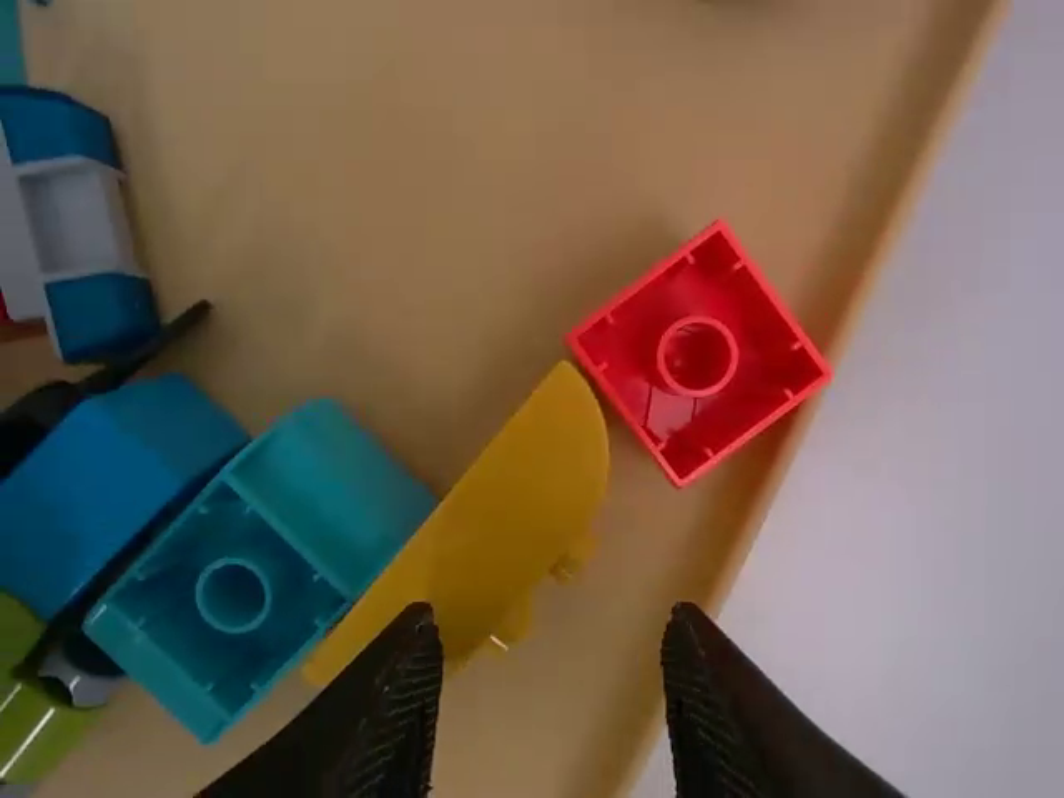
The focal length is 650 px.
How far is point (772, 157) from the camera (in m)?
0.126
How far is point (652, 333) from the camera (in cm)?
11.5
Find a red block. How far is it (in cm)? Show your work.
Location: (699, 353)
Opposite edges: (640, 279), (754, 435)
Size in pixels = sqrt((754 - 640)**2 + (435 - 279)**2) = 193 px
Physical size ~ 3.2 cm
Depth = focal length * physical size / size in pixels = 650 * 3.2 / 193 = 10.8 cm
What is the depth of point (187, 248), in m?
0.130
